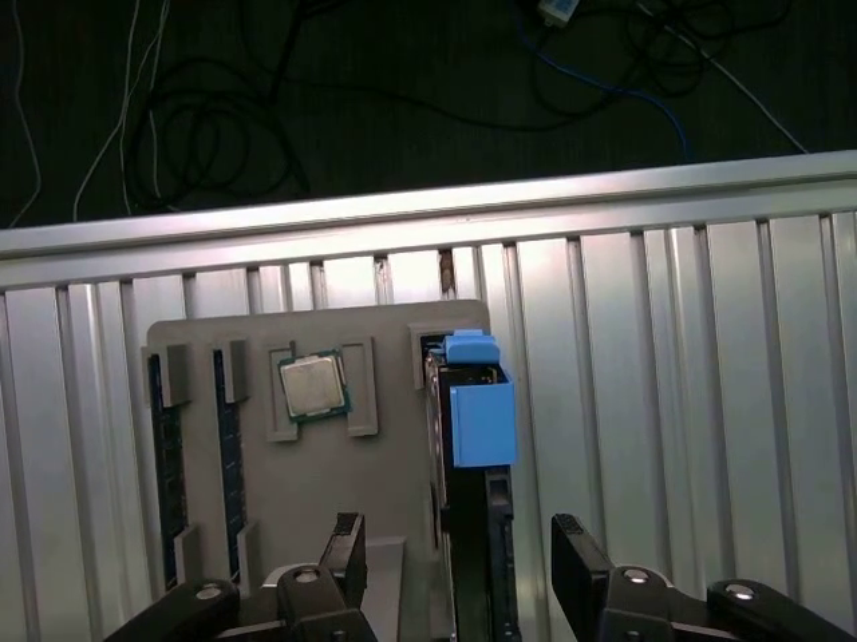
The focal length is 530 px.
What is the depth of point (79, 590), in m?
0.328
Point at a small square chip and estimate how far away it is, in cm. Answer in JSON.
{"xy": [314, 377], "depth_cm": 30.7}
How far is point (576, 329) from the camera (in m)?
0.330
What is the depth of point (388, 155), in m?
1.174
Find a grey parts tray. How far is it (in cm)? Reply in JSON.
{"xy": [362, 460], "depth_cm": 32.0}
